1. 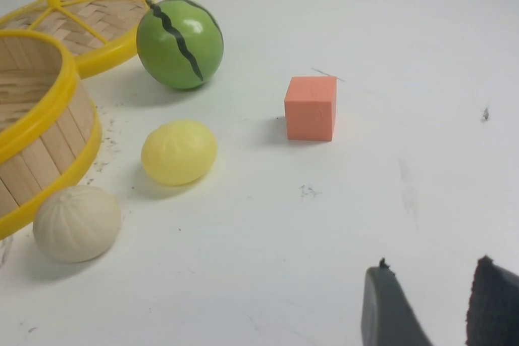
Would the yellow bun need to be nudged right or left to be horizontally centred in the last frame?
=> right
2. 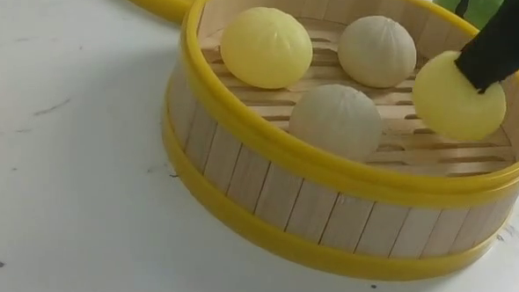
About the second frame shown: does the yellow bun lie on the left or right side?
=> right
